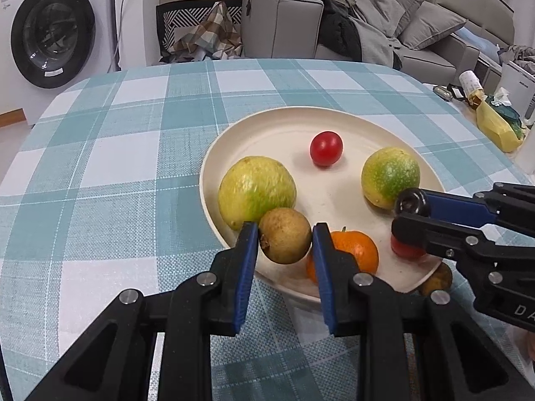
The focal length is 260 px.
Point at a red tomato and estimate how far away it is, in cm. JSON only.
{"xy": [328, 145], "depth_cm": 21.2}
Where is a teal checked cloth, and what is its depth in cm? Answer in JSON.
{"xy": [96, 211], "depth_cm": 15.9}
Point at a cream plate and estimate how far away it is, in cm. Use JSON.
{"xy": [330, 196], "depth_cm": 20.2}
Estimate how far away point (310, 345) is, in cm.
11.7
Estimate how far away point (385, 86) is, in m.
0.42
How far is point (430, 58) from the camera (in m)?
1.20
